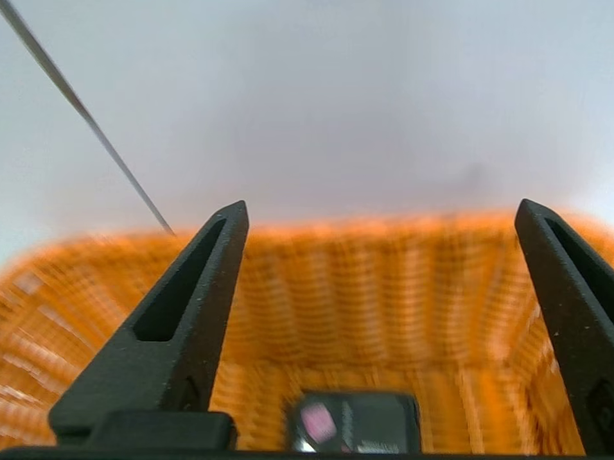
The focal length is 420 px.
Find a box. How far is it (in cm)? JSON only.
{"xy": [354, 421], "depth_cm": 13.7}
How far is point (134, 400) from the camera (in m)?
0.070
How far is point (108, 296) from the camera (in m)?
0.229
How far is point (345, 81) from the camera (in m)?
0.149
